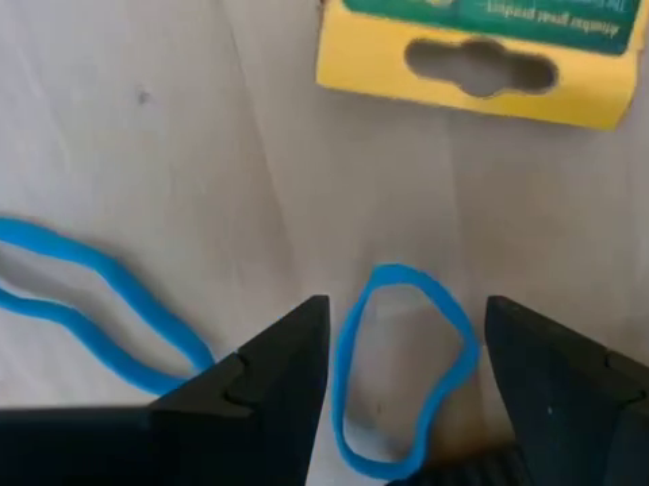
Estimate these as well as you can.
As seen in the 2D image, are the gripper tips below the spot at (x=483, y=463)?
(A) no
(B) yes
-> (A)
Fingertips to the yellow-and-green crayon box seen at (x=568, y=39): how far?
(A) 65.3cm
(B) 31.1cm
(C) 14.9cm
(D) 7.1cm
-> (D)
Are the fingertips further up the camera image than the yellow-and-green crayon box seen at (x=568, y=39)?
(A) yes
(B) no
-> (B)
